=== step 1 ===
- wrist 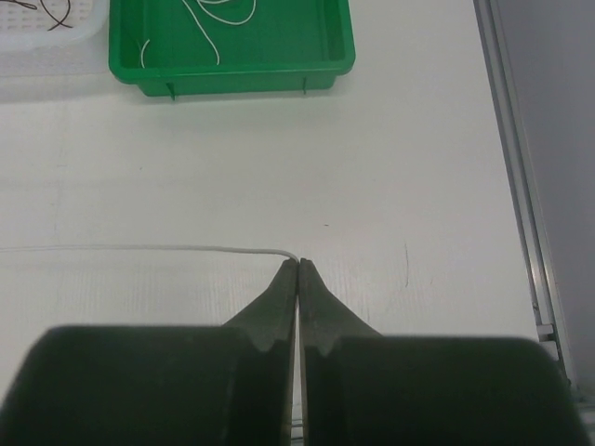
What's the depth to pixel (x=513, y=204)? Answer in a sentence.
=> I'd say 42.2cm.
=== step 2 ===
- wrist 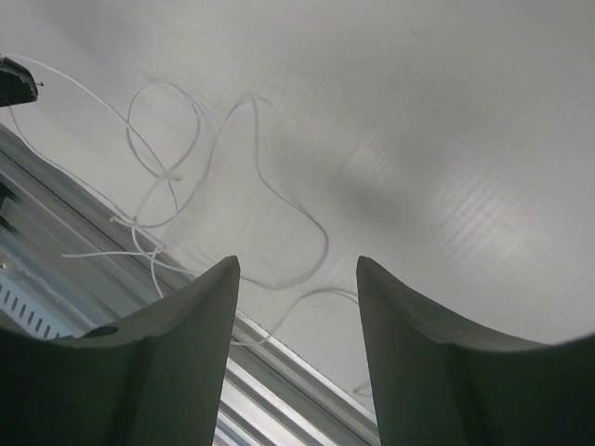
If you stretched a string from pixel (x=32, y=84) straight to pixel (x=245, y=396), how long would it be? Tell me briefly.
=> roughly 25.6cm
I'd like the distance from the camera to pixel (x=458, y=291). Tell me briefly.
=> 23.4cm, roughly.
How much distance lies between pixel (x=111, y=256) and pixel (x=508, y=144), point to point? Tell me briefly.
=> Around 31.0cm, point to point.
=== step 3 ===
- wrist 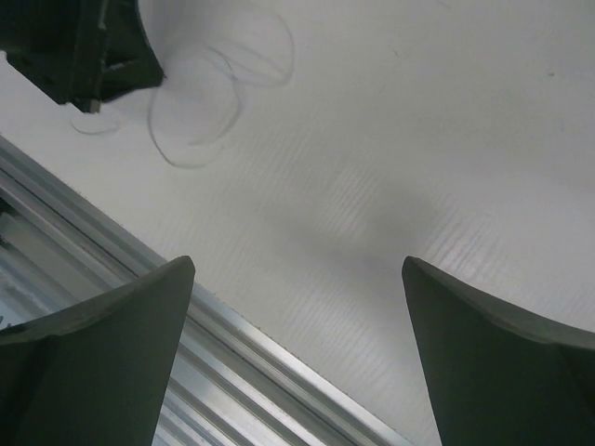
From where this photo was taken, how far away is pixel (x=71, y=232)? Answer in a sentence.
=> I'd say 31.9cm.
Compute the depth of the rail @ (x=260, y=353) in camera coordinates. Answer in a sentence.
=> The camera is 28.0cm from the rail @ (x=260, y=353).
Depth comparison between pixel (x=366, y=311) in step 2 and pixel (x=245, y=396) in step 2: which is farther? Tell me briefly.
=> Looks like pixel (x=245, y=396) in step 2.
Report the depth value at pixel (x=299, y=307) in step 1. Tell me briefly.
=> Roughly 9.6cm.
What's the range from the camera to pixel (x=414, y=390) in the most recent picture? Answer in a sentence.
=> It's roughly 25.4cm from the lens.
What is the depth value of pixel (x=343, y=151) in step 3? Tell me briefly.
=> 26.3cm, roughly.
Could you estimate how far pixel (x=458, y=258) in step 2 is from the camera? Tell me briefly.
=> Roughly 23.1cm from the viewpoint.
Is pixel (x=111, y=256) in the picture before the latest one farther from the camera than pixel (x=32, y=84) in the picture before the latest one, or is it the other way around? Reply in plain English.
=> Pixel (x=111, y=256) in the picture before the latest one, I'd say.
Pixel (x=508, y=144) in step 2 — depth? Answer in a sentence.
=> Pixel (x=508, y=144) in step 2 sits about 21.2cm away.
